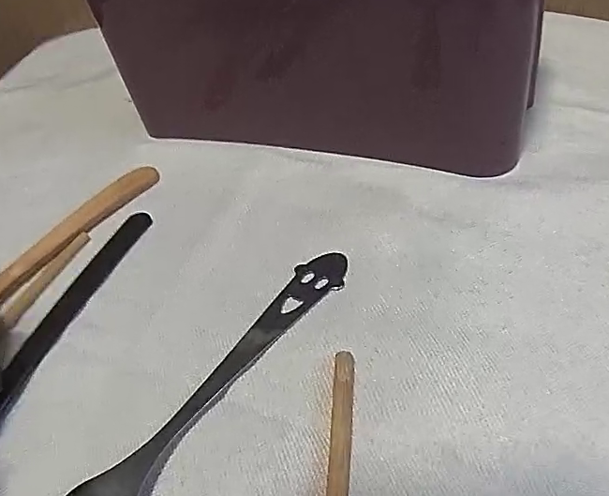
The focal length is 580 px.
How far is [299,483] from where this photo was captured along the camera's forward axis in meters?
0.135

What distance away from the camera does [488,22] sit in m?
0.170

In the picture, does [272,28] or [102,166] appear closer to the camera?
[272,28]

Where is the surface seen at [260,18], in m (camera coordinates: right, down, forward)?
(-0.016, -0.087, 0.203)

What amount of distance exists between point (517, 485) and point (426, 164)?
13.3 centimetres

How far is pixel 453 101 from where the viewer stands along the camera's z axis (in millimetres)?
196

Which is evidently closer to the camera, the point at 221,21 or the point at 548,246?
the point at 548,246

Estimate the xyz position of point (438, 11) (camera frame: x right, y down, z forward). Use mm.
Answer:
(41, -79, 173)

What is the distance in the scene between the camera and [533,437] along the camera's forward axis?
0.436 feet

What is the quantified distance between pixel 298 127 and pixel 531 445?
15.5 centimetres

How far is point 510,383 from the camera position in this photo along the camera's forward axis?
0.479ft

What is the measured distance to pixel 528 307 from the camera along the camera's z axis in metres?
0.165

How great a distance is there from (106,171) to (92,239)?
1.95 inches

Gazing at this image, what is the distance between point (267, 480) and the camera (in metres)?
0.137

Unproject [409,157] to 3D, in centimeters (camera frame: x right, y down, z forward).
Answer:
(4.0, -3.7, 22.3)

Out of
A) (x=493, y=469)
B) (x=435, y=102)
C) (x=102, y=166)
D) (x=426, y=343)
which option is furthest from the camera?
(x=102, y=166)

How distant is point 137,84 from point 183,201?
0.225 ft

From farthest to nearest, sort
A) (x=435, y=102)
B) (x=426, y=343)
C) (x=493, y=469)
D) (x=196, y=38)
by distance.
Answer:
(x=196, y=38) → (x=435, y=102) → (x=426, y=343) → (x=493, y=469)

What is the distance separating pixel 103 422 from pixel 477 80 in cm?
16.3

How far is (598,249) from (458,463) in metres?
0.093

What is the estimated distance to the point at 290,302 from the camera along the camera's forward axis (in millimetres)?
180

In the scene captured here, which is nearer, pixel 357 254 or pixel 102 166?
pixel 357 254

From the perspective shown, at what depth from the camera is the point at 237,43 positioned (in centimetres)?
21.5
